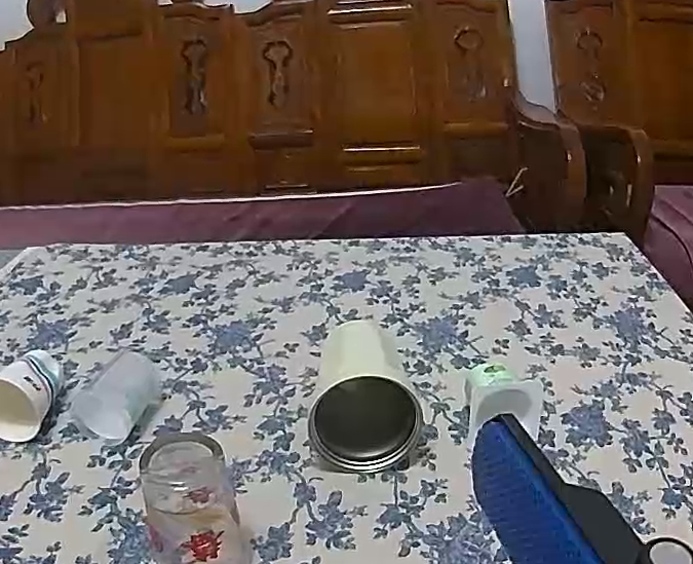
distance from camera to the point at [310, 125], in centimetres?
157 cm
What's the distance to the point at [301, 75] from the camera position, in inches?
61 in
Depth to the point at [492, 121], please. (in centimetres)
152 cm
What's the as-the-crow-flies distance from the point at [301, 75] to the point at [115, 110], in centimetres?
52 cm
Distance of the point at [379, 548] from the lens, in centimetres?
43 cm
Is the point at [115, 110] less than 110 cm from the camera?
no
